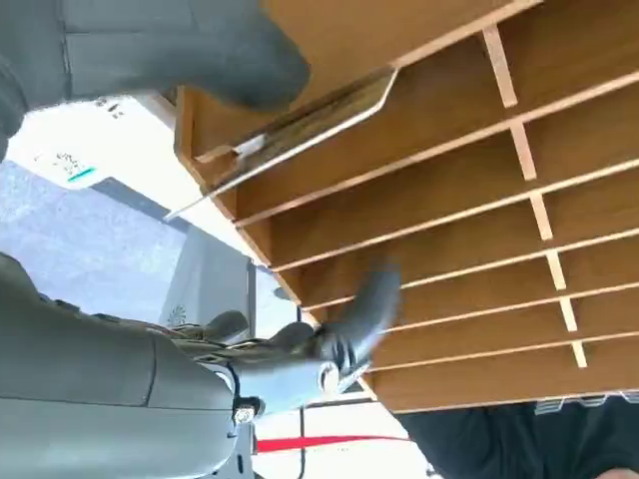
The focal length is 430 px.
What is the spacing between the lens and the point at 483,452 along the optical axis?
0.684 meters

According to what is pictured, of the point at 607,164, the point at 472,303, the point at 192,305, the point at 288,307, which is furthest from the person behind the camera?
the point at 288,307

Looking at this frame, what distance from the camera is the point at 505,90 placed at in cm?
12.2

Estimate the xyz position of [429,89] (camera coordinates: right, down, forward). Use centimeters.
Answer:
(3.5, -4.9, 14.4)

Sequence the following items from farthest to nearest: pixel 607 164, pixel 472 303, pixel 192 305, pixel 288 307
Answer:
pixel 288 307
pixel 192 305
pixel 472 303
pixel 607 164

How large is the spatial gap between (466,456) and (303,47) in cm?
70.9

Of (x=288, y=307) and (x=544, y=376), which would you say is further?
(x=288, y=307)

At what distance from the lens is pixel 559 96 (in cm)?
12.0

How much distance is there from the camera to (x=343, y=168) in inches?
5.85

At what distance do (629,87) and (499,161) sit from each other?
0.040 m

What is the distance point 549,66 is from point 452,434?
678 millimetres

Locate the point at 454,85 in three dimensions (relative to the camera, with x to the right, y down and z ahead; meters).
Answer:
(0.042, -0.048, 0.140)

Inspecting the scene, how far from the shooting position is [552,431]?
708 millimetres

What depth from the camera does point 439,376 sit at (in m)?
0.222

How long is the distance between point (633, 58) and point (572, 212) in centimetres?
5.3

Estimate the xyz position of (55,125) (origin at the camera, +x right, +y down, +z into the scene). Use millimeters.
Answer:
(-118, -51, 182)

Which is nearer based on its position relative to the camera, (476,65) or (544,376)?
(476,65)

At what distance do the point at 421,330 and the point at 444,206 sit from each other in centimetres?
8.1

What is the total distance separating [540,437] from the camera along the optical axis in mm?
703

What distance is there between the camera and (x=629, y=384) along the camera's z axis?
18.8 cm

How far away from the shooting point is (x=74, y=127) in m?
0.184

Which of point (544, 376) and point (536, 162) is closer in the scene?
point (536, 162)
